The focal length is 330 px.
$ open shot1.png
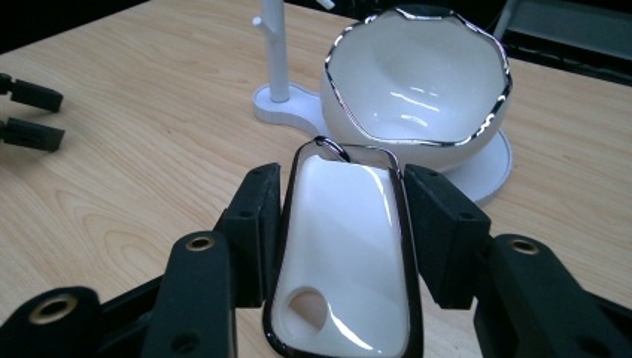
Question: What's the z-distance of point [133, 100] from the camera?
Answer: About 373 millimeters

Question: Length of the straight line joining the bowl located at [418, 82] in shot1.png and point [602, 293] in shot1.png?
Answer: About 203 millimeters

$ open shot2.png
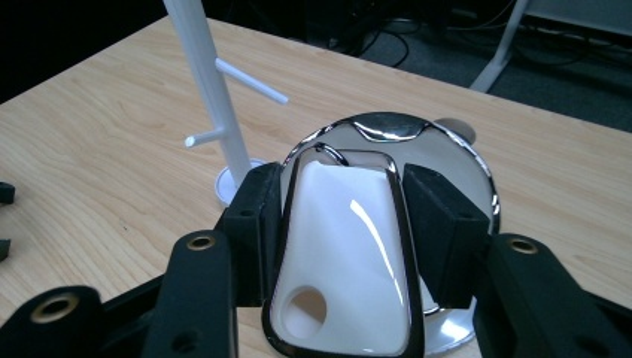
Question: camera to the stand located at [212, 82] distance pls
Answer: About 218 millimeters

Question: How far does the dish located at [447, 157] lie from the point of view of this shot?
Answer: About 200 millimeters

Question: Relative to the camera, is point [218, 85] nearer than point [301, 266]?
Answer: No

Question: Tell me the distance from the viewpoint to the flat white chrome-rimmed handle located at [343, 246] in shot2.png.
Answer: About 92 millimeters

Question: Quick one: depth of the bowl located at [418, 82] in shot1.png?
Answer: About 288 millimeters

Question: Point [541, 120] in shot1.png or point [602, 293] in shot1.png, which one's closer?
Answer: Point [602, 293] in shot1.png

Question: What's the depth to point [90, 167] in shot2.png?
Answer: About 359 millimeters

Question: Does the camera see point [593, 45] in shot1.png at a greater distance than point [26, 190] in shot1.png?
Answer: Yes

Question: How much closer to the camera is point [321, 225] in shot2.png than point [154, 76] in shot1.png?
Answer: 312 millimeters

